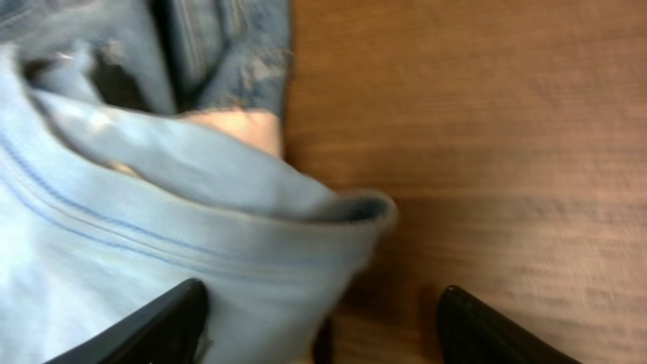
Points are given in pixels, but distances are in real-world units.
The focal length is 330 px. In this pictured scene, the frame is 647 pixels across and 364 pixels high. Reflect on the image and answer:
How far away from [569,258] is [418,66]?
8.8 centimetres

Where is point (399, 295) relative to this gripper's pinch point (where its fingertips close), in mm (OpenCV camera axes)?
(28, 7, 24)

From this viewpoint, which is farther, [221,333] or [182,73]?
[182,73]

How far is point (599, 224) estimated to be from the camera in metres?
0.101

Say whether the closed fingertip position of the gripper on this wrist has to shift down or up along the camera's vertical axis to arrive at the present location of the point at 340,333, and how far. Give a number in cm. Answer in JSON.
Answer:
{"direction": "down", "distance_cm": 2.4}

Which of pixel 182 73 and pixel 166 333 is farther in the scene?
pixel 182 73

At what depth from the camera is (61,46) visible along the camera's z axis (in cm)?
15.9

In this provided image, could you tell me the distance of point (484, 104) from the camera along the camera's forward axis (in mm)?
122

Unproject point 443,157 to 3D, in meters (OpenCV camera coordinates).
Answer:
(0.045, -0.010, 0.124)

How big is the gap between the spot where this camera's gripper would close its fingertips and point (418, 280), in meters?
0.042

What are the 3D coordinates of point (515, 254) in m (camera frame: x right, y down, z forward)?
(0.063, 0.024, 0.108)

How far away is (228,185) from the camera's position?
0.318 ft

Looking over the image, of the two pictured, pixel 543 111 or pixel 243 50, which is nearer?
pixel 543 111

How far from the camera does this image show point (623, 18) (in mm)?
111

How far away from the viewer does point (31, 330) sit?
4.16 inches

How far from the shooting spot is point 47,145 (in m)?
0.104

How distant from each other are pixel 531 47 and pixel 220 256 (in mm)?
130

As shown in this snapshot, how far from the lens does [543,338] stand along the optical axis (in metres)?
0.101

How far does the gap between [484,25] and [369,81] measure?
0.049m

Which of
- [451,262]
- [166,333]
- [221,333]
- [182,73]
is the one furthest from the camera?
[182,73]

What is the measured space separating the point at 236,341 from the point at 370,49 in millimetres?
126

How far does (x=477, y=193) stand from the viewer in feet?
0.384

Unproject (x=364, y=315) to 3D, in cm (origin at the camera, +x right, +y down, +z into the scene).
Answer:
(1.5, 5.0, 12.3)

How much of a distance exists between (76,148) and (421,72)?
0.419ft

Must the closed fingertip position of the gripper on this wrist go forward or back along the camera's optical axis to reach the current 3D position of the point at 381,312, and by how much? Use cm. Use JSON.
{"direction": "forward", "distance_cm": 2.6}

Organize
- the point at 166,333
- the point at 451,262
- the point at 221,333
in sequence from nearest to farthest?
1. the point at 166,333
2. the point at 221,333
3. the point at 451,262

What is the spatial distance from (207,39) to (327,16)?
5.8 cm
